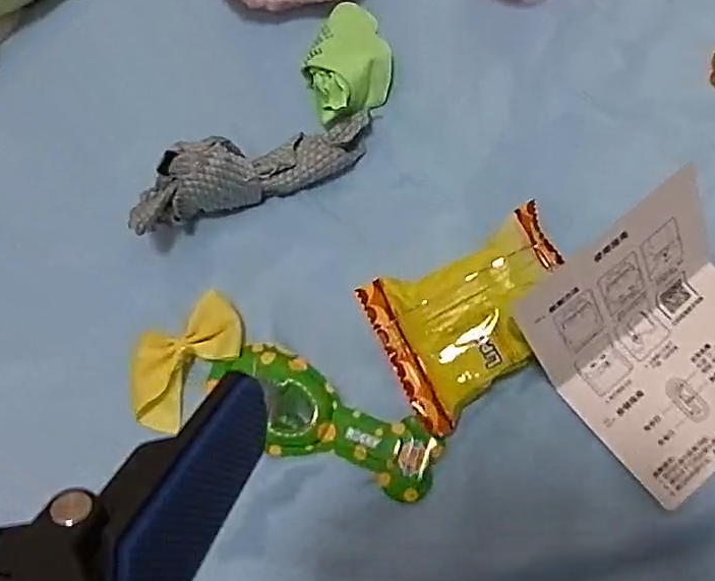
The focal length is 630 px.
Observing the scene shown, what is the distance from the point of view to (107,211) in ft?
1.079

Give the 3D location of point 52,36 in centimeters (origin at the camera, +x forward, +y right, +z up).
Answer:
(39.7, -23.7, 17.2)

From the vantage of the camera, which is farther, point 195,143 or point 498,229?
point 195,143

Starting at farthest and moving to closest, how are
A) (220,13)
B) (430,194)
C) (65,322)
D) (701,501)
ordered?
(220,13) → (65,322) → (430,194) → (701,501)

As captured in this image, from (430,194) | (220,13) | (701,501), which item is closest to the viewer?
(701,501)

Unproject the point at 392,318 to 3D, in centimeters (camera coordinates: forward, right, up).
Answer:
(25.1, 1.4, -1.1)

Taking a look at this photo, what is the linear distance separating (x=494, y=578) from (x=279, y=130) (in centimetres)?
23.5

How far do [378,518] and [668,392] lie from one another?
129mm

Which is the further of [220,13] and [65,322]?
[220,13]

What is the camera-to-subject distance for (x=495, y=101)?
293mm

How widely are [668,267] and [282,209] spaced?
180 millimetres

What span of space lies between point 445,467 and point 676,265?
12.6 cm

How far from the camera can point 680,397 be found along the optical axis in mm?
227

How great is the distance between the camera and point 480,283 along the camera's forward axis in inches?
9.53

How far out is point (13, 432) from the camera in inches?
11.89

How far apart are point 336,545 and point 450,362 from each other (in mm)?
92

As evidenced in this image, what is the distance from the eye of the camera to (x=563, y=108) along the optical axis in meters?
0.282

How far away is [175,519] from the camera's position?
0.094 meters

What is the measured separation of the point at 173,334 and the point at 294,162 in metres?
0.102

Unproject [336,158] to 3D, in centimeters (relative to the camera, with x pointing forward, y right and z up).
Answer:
(29.5, -1.1, 6.2)

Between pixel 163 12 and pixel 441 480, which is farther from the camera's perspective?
pixel 163 12

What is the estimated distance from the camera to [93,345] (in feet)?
0.998

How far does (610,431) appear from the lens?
232mm
